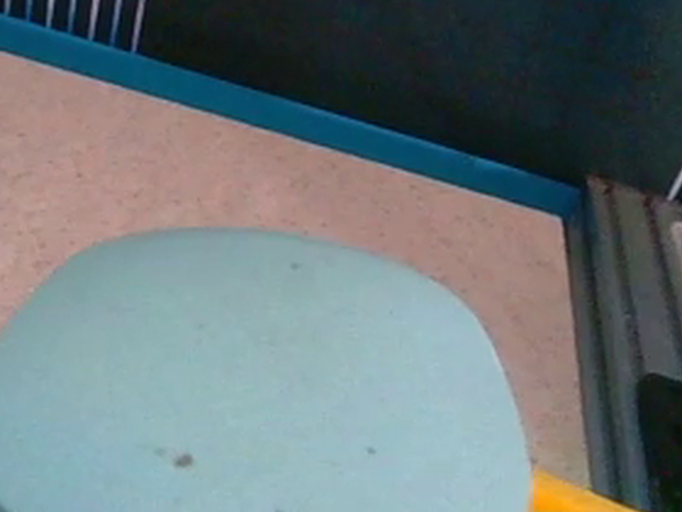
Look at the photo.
Is point x=483, y=96 at less than 40 in from the camera? True or false?
True.
Between point x=293, y=342 and point x=658, y=427, how much farther out is the latter? Reply in plain English.
Along the optical axis, point x=658, y=427 is offset behind point x=293, y=342 by 18.0 in.
Range to point x=298, y=284? Reply in plain English.
The distance between the lens and point x=298, y=284 is 3.2 in.
distance from camera to point x=383, y=242? Reply in plain English.
Point x=383, y=242 has a depth from the camera of 24.1 in.
Camera-to-point x=64, y=386 range? Reply in plain English.
Point x=64, y=386 appears at a camera distance of 2.6 in.
the depth at point x=144, y=145? Reply in plain English.
The distance between the lens and point x=144, y=145 is 24.6 in.
Please estimate how far point x=658, y=427 lies from point x=144, y=145. Reply in plain English.
The Euclidean distance from point x=658, y=427 to point x=144, y=145 measures 13.8 in.
